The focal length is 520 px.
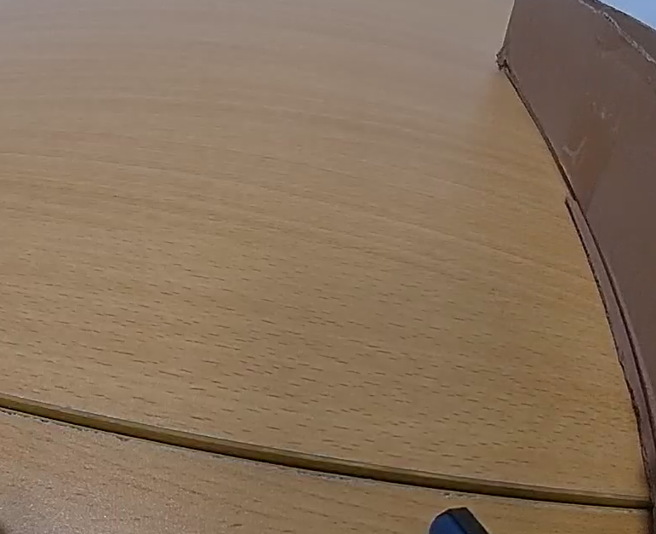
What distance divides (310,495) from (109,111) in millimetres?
194

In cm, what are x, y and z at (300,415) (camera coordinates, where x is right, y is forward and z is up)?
(-0.6, 12.9, -3.7)

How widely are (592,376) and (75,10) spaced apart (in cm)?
40.9

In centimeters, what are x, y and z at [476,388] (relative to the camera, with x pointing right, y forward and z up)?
(4.5, 14.6, -3.3)

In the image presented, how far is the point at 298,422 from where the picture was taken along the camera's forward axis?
5.02 inches

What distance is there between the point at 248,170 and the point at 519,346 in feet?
0.39

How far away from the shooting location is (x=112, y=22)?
1.054ft

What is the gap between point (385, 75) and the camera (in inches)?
11.75

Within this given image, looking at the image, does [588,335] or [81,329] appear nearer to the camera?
[81,329]

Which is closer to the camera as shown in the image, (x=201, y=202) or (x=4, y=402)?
(x=4, y=402)

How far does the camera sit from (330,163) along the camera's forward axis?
0.21 meters

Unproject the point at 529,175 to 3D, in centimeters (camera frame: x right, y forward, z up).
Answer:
(10.1, 24.5, 4.7)

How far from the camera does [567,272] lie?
0.643ft

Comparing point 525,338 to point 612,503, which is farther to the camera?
point 525,338

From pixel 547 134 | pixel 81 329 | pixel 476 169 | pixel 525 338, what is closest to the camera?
pixel 81 329

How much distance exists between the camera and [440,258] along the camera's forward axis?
0.18 meters

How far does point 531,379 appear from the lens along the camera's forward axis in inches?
6.02

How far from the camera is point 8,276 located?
0.14 m

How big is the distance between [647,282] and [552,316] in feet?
0.13

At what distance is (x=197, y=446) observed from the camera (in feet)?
0.39

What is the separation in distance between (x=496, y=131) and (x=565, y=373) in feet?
0.52

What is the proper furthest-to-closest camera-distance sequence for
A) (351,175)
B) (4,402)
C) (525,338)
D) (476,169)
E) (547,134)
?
(547,134) > (476,169) > (351,175) > (525,338) > (4,402)

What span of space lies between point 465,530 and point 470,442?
0.04 m
